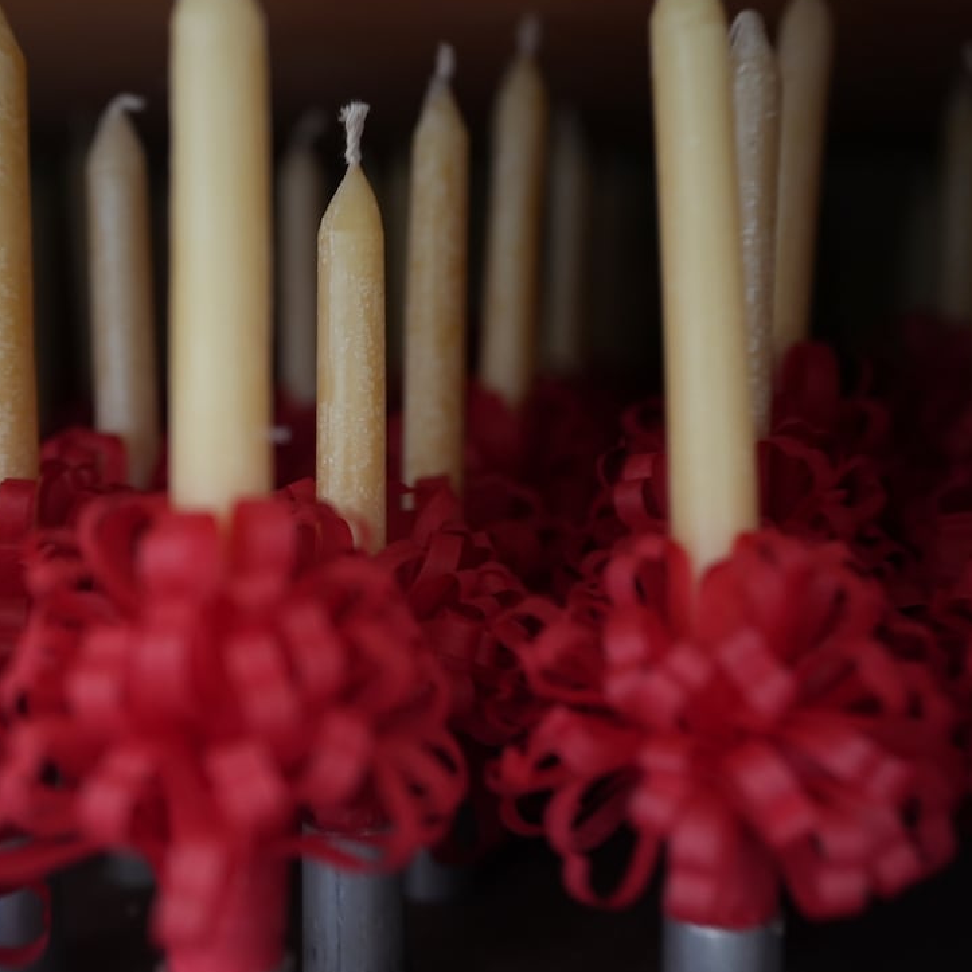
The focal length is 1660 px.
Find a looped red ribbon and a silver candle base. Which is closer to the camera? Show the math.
Looped red ribbon: pixel (223, 717), depth ≈ 24.4 cm
Silver candle base: pixel (351, 953), depth ≈ 31.3 cm
Depths: 24.4 < 31.3
Answer: looped red ribbon
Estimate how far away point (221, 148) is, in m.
0.26
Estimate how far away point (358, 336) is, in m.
0.31
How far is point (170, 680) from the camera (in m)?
0.24
